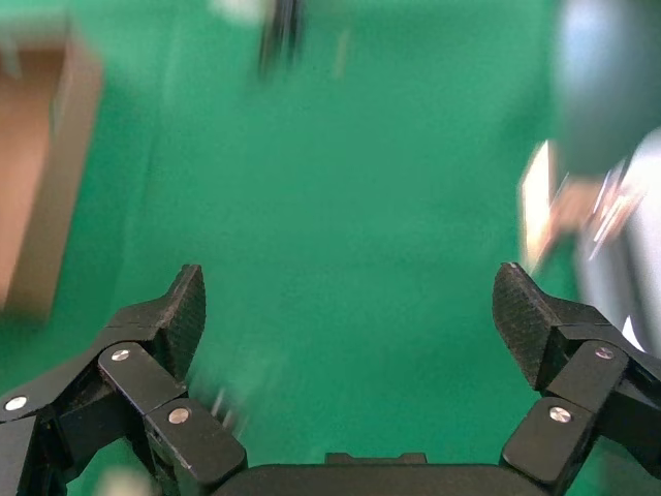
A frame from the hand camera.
- the point at (224,167) z-depth: 0.369m
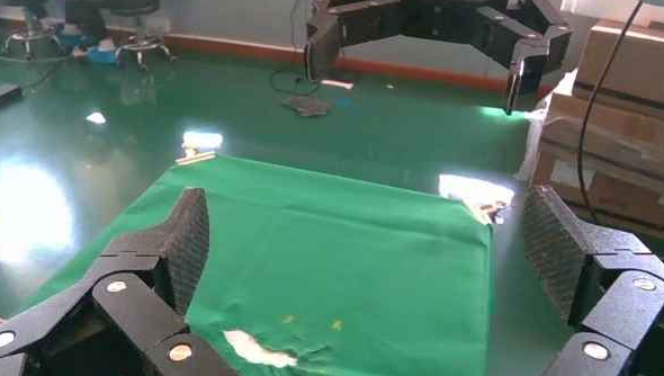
- the point at (549,121) z-depth: 1.813m
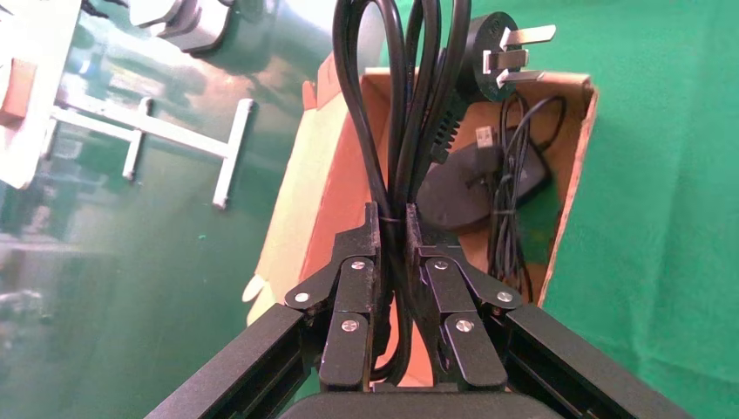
- the point at (675,278) z-depth: 0.236m
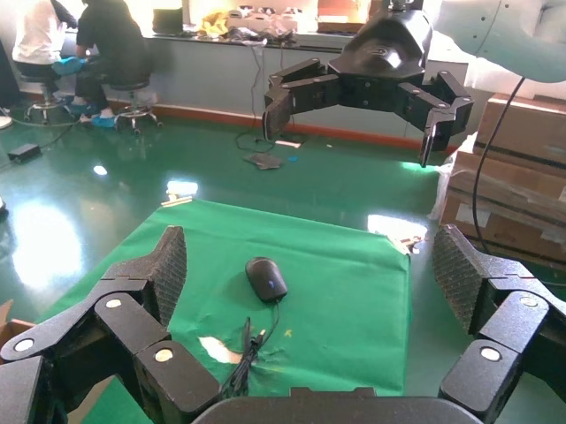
- the point at (212,168) z-depth: 2.631m
